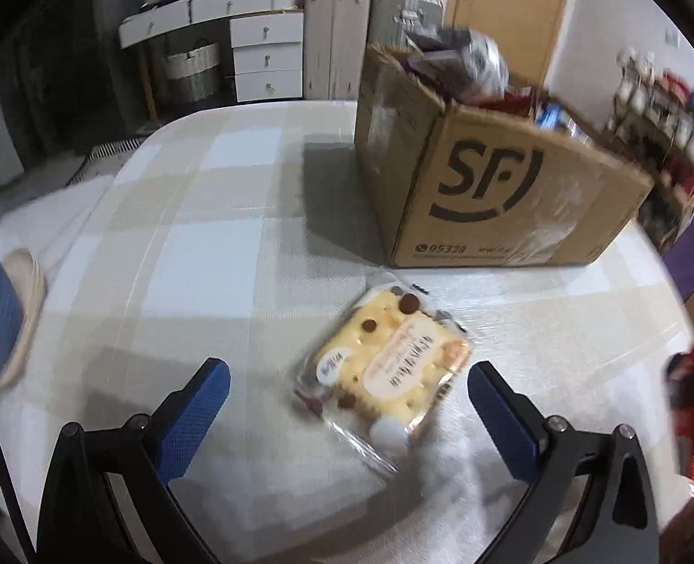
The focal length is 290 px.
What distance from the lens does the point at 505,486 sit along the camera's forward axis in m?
0.12

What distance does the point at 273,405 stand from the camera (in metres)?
0.15

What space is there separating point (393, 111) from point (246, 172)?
0.18 meters

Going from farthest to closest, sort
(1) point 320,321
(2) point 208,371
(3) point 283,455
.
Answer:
(1) point 320,321
(3) point 283,455
(2) point 208,371

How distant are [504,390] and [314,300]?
134 mm

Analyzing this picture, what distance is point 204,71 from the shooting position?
1250 millimetres

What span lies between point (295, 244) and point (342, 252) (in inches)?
1.47

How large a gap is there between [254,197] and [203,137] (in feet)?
0.59

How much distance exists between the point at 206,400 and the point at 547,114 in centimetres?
28.8

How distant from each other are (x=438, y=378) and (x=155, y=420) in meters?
0.13

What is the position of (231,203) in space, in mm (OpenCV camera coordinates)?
(-107, -72, 240)

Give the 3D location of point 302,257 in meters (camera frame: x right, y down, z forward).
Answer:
(-0.033, -0.019, 0.211)

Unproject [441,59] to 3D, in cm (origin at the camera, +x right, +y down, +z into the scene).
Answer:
(5.4, -12.8, 12.0)

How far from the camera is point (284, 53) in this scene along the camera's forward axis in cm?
126.1

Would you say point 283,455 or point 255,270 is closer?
point 283,455

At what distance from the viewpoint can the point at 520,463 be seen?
60mm

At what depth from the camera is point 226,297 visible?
0.19m

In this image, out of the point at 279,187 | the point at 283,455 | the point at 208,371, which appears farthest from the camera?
the point at 279,187

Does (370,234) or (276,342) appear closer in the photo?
(276,342)

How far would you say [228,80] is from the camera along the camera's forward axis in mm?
1471

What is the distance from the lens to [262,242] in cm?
21.6

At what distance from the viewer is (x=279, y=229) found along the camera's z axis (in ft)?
0.74
